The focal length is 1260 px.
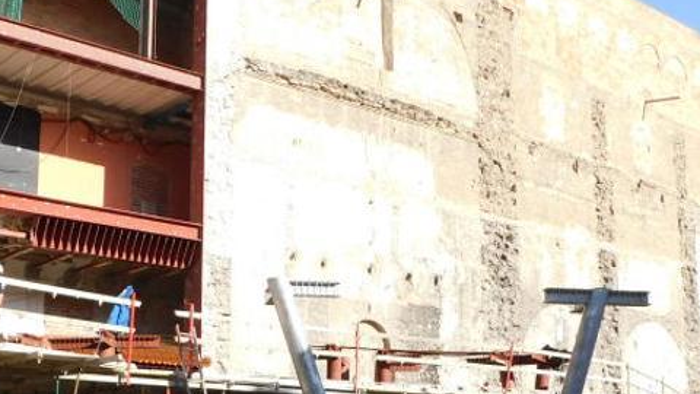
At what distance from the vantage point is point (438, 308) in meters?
24.9

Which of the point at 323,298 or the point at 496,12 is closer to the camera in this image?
the point at 323,298

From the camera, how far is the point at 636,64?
107 ft

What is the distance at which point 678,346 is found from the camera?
31753 millimetres

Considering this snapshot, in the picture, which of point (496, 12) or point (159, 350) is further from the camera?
point (496, 12)

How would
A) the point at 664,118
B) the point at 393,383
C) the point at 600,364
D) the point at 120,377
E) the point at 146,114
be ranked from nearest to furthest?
the point at 120,377
the point at 393,383
the point at 146,114
the point at 600,364
the point at 664,118

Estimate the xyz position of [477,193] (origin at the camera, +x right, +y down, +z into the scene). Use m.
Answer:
(2.69, -0.08, 26.55)

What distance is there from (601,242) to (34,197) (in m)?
15.3

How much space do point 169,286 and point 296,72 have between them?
463 centimetres

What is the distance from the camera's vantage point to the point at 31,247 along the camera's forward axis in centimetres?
1930

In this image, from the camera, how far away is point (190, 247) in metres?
21.0

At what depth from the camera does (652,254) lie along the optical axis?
31625mm

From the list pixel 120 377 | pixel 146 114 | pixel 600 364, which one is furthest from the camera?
pixel 600 364

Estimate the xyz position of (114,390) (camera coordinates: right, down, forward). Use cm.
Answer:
(-323, 265, 1732)

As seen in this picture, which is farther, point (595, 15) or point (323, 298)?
point (595, 15)

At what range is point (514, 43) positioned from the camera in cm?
2847

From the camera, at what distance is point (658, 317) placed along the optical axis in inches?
1233

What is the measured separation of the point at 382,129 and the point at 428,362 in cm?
557

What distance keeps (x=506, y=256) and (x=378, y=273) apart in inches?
162

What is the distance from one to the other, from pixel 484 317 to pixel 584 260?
4.25 metres

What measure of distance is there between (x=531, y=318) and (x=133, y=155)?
31.1 ft

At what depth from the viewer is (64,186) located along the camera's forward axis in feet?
71.6

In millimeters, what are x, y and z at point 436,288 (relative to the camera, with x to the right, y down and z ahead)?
(1718, 1804, 24935)
